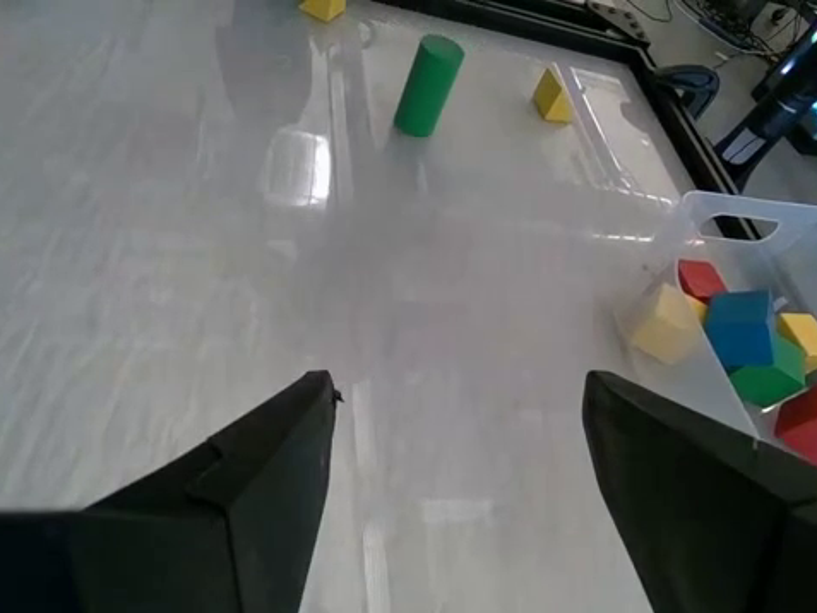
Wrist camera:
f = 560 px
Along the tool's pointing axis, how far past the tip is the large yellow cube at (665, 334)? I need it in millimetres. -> 196 millimetres.
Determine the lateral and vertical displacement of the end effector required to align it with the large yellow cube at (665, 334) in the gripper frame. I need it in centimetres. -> 14.1 centimetres right, 7.0 centimetres down.
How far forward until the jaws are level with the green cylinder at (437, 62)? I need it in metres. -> 0.301 metres.
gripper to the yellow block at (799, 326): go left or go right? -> Right.
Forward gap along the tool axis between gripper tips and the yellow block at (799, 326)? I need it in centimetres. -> 22.0 centimetres.
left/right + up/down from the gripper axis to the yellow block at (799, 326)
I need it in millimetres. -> 235 millimetres right, 74 millimetres down.
